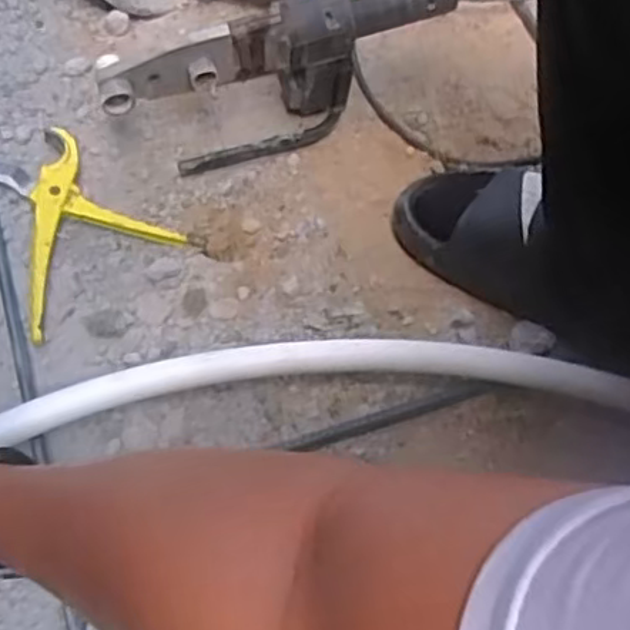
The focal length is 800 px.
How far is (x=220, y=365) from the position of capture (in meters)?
0.610

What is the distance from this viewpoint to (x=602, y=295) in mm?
626

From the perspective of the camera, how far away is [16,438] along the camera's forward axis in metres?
0.564

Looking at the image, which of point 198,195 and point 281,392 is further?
point 198,195

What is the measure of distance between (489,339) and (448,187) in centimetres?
13.9

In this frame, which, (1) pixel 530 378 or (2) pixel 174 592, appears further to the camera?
(1) pixel 530 378

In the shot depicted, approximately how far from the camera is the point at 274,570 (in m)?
0.256

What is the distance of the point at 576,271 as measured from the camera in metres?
0.632

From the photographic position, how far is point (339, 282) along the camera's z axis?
2.321 feet

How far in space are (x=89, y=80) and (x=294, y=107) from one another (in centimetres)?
20.5

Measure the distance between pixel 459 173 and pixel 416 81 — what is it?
0.127 metres

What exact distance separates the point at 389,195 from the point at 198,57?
0.221m

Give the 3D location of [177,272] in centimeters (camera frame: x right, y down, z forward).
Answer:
(-12.1, -3.7, 68.9)

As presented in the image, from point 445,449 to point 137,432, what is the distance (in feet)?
0.797

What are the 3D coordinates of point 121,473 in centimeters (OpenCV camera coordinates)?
(-8.2, 6.7, 33.7)

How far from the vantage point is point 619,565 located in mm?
181

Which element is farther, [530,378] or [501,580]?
[530,378]

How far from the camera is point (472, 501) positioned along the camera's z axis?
227 mm

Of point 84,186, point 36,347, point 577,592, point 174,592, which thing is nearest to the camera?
point 577,592

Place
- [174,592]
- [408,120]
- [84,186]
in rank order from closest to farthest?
[174,592]
[84,186]
[408,120]

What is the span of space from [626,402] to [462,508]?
0.461m

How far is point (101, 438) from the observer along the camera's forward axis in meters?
0.609

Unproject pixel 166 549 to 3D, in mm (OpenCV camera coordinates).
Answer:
(-53, 82, 283)
